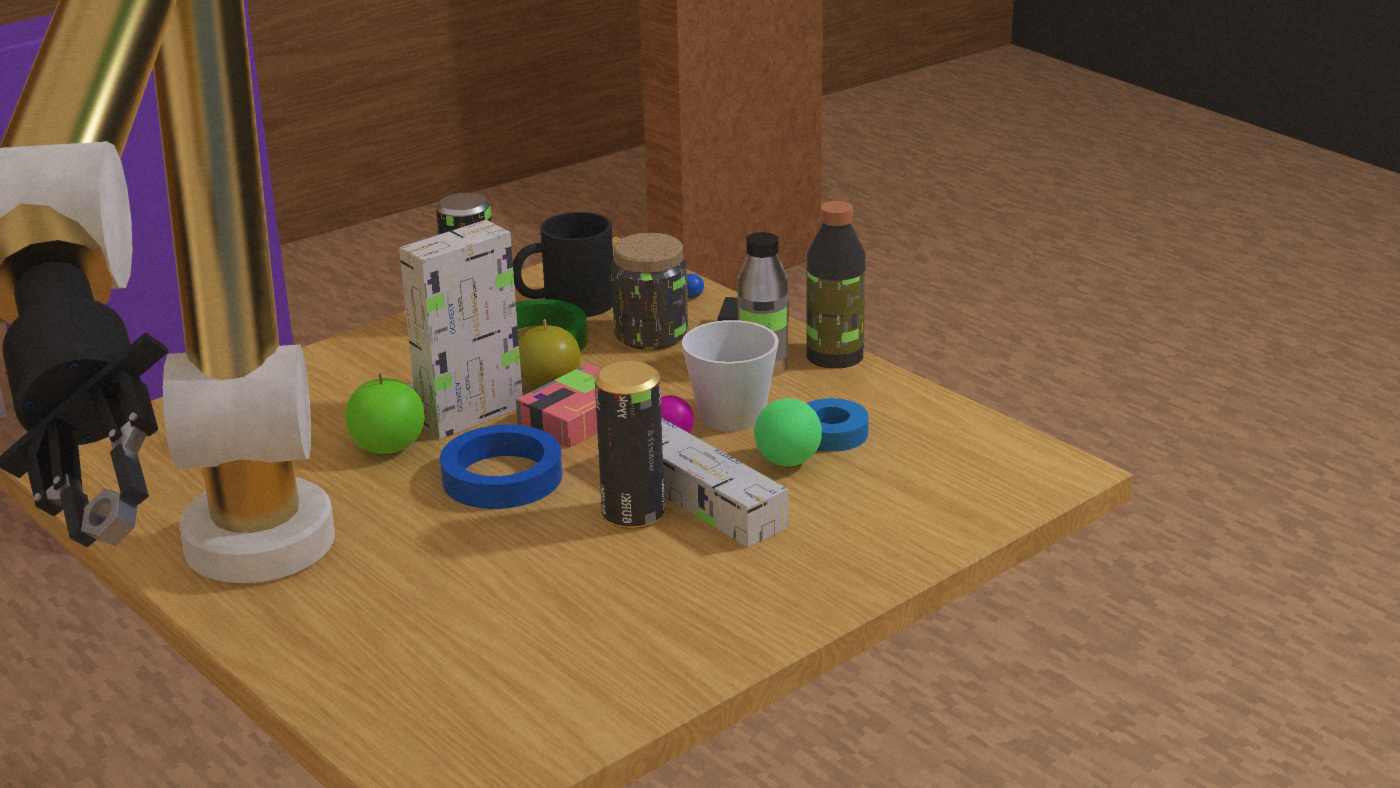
Can you tell how far the box at pixel (462, 326) is from the camera? Tell me briefly.
Measured from the camera, the box at pixel (462, 326) is 5.6 feet away.

I want to know how far the bottle at pixel (765, 292) is from the camera. Tell me briefly.
The distance from the camera to the bottle at pixel (765, 292) is 5.9 feet.

Give me the range from the camera to the point at (834, 298). Tell me briefly.
The distance between the lens and the point at (834, 298) is 5.9 feet.

